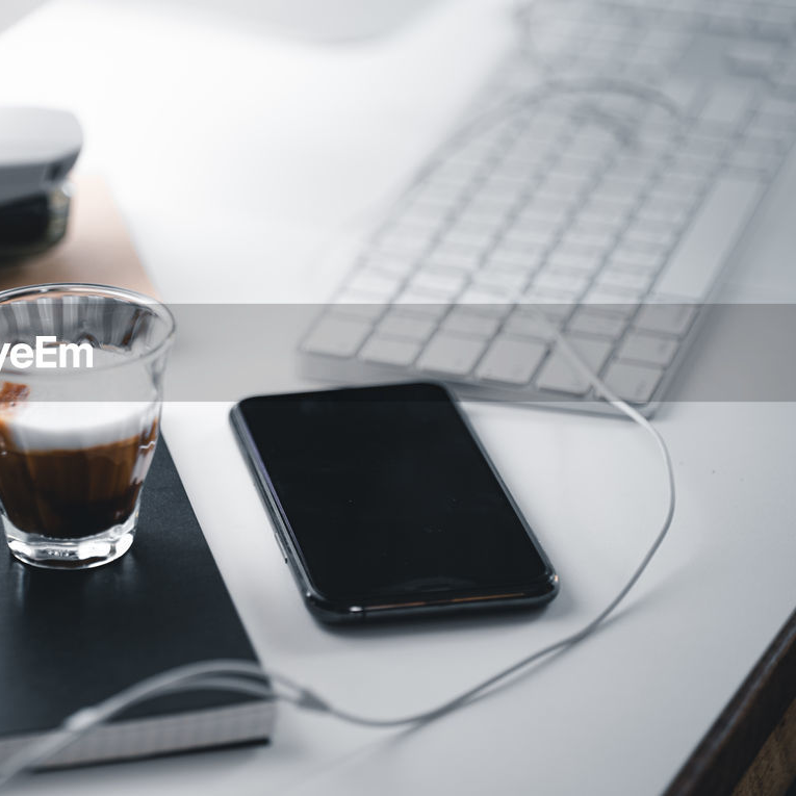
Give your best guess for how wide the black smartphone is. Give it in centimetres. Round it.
7
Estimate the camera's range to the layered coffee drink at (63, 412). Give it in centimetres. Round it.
54
